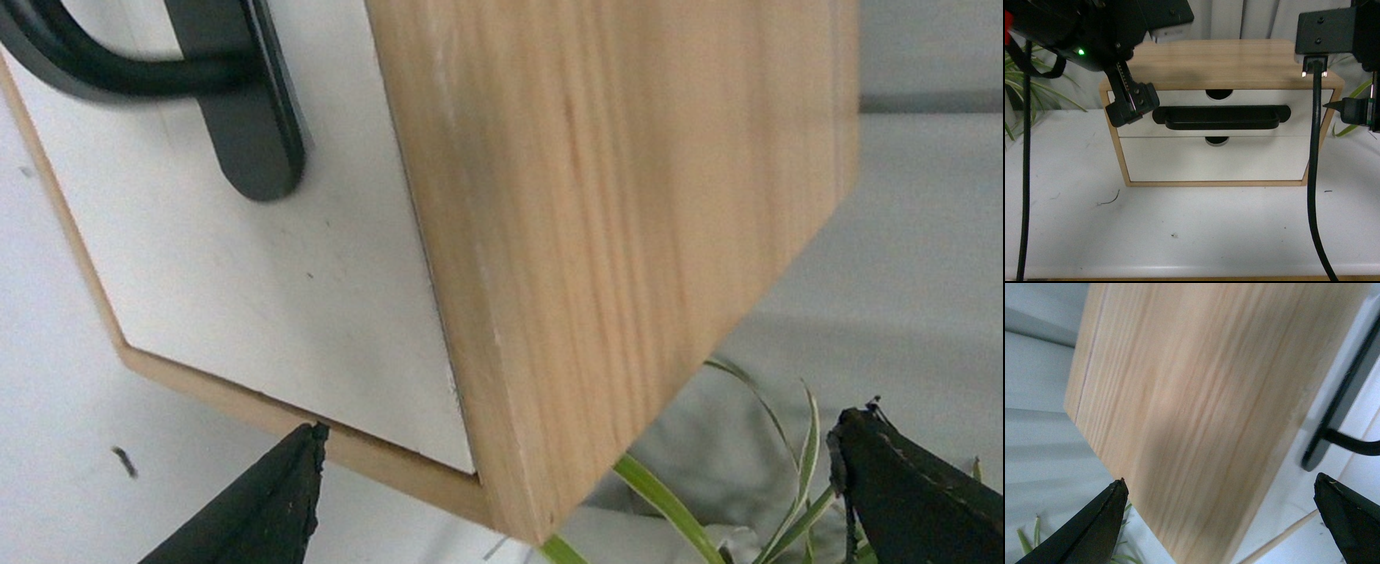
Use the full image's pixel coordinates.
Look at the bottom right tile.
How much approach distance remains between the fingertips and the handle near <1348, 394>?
0.027 m
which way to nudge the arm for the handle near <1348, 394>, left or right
right
